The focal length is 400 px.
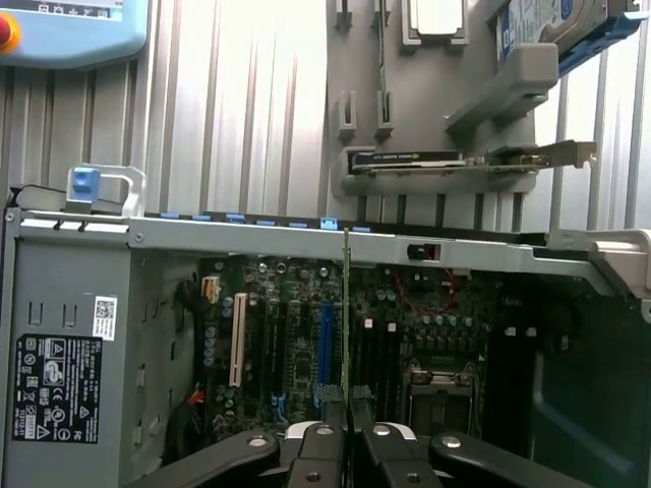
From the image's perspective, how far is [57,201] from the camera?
0.262 meters

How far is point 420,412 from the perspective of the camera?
0.383 meters

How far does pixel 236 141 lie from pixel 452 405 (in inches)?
13.07

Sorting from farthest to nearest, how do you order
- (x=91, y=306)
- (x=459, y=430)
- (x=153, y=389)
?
(x=459, y=430), (x=153, y=389), (x=91, y=306)

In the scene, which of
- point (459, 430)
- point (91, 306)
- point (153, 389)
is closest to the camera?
point (91, 306)

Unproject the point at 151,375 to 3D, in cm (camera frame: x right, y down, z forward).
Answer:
(-12.2, 8.9, 27.9)

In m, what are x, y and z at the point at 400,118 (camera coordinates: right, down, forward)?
(0.075, -0.130, 0.398)

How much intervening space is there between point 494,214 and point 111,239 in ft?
1.132

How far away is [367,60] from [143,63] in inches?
8.74

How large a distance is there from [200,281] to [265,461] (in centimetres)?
30.7

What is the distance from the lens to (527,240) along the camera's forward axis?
376 millimetres

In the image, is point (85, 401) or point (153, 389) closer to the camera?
point (85, 401)

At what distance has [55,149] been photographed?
39.1cm

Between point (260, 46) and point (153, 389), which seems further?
point (260, 46)

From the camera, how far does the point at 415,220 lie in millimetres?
402

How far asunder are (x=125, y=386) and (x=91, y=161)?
25.4cm

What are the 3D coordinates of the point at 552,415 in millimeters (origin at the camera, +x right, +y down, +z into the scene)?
(206, 151, 358)

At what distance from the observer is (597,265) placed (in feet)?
0.824

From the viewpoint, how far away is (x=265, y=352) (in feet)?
1.246

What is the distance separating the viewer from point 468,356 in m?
0.386

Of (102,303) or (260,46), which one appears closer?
(102,303)

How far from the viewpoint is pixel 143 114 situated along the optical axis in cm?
39.4

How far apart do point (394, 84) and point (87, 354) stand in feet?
1.143
